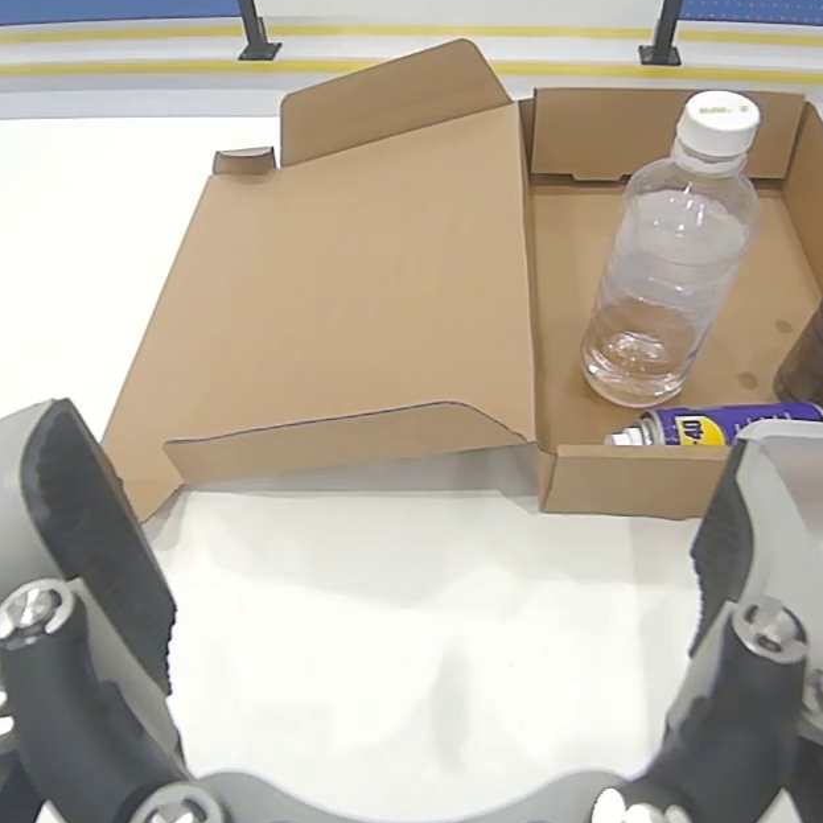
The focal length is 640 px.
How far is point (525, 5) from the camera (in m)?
2.156
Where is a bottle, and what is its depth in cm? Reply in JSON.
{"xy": [688, 219], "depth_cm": 28.2}
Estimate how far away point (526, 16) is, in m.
2.183
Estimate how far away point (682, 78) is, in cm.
205.7
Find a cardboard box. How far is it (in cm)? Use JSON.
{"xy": [395, 292], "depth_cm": 40.2}
